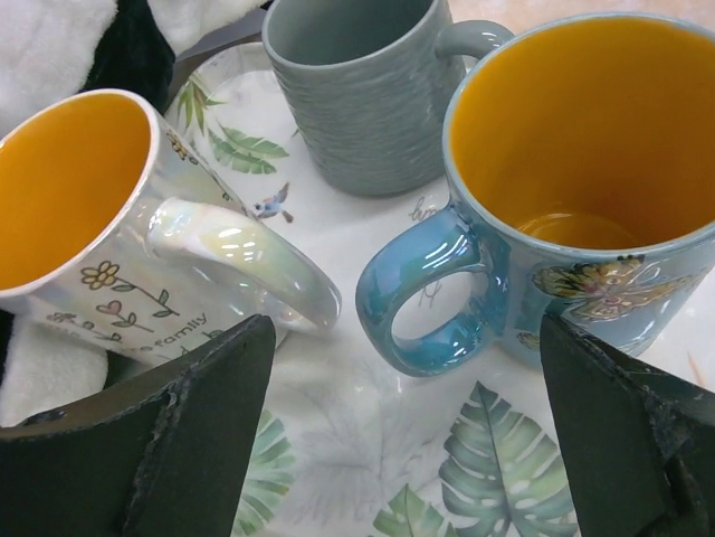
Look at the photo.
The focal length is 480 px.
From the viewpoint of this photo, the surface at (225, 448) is 11.6 centimeters away.
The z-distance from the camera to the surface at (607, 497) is 9.7 centimeters.
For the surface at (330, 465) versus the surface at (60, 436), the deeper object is the surface at (330, 465).
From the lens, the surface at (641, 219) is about 18.7 centimeters away.
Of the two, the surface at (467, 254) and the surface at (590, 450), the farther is the surface at (467, 254).
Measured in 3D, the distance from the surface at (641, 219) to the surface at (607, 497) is 12.9 centimeters.
